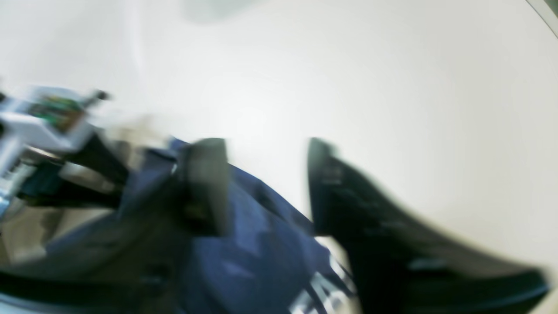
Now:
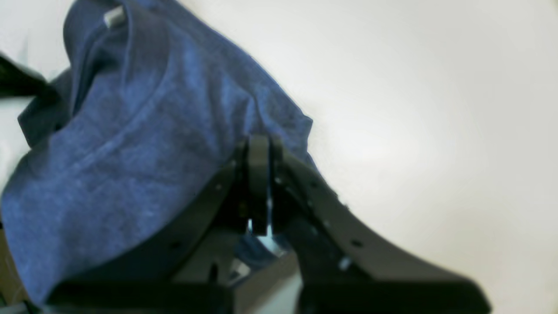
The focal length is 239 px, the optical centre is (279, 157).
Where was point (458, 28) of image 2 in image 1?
[434, 219]
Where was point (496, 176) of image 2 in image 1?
out of view
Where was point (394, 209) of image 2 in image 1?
out of view
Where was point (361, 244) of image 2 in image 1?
on the gripper
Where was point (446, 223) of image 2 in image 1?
out of view
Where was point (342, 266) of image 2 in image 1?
on the gripper
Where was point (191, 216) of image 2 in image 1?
on the gripper
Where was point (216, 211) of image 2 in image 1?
on the gripper
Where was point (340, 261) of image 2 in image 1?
on the gripper
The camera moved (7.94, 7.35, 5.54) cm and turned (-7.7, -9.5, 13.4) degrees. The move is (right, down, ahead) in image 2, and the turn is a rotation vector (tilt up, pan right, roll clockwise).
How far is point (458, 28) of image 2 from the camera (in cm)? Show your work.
In image 1: (434, 219)
Lens distortion: small
Without the rotation = (434, 219) rotated by (7.7, 9.5, -13.4) degrees = (502, 145)
Disparity in y = 145 - 28 = 117 px
Pixels from centre = 145 - 157 = -12 px
Depth = (focal length · move down - pixels from centre · move ahead) / disparity = (239 · 7.35 - (-12) · 5.54) / 117 = (1756.65 - (-66.48)) / 117 = 1823.13 / 117 = 15.6 cm
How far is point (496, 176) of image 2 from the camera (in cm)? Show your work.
In image 1: out of view, so can't triangulate
Depth ≈ 13.9 cm
